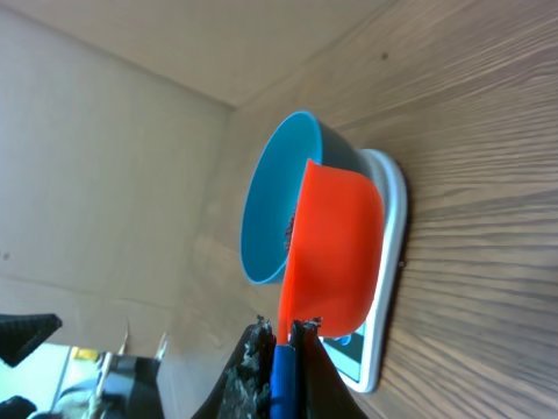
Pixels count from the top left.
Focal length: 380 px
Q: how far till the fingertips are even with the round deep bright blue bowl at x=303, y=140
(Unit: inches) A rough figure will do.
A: Estimated 13 inches.
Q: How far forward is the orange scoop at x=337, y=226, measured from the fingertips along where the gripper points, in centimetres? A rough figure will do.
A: Roughly 3 centimetres.
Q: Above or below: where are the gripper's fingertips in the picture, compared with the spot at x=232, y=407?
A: In the picture, the gripper's fingertips are above the spot at x=232, y=407.
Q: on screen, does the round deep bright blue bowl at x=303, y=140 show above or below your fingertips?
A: In the shot, the round deep bright blue bowl at x=303, y=140 is above the fingertips.
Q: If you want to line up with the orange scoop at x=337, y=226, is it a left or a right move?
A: That's right.
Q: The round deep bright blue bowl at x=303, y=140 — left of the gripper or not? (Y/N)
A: N.
